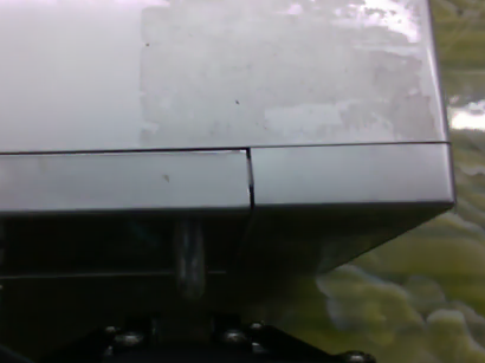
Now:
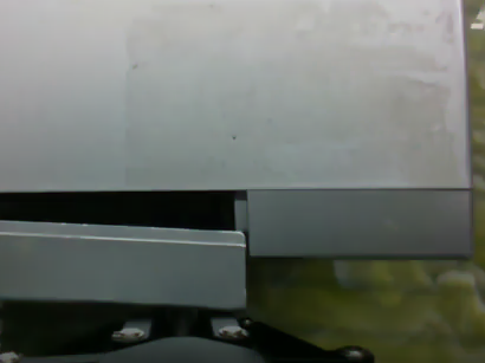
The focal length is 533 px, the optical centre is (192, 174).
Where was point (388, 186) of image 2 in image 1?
[376, 141]
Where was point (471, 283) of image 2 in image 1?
[461, 320]
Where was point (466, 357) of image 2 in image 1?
out of view
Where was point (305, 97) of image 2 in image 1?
[298, 68]
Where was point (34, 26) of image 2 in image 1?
[58, 13]
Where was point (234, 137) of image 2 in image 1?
[236, 103]
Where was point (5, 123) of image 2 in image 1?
[28, 93]
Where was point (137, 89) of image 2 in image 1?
[149, 63]
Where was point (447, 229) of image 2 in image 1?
[432, 178]
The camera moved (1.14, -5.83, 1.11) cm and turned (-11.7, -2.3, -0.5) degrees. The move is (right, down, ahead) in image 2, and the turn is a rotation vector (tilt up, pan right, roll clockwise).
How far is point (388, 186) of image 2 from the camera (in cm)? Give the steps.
Match in image 1: (376, 141)
Lens distortion: small
With the camera's turn undone = (376, 141) rotated by (11.7, 2.3, 0.5) degrees = (408, 29)
Disparity in y = 29 − 186 = -157 px
Pixels from centre = 29 − 174 = -145 px
Depth = (focal length × move down − pixels from centre × move ahead) / disparity = (533 × (-5.83) − (-145) × 1.11) / (-157) = (-3107.39 − (-160.95)) / (-157) = -2946.44 / (-157) = 18.8 cm
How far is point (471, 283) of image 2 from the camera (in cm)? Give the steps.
Match in image 1: (461, 320)
Lens distortion: small
With the camera's turn undone = (461, 320) rotated by (11.7, 2.3, 0.5) degrees = (478, 212)
Disparity in y = 212 − 283 = -71 px
Pixels from centre = 212 − 174 = 38 px
Depth = (focal length × move down − pixels from centre × move ahead) / disparity = (533 × (-5.83) − 38 × 1.11) / (-71) = (-3107.39 − 42.18) / (-71) = -3149.57 / (-71) = 44.4 cm
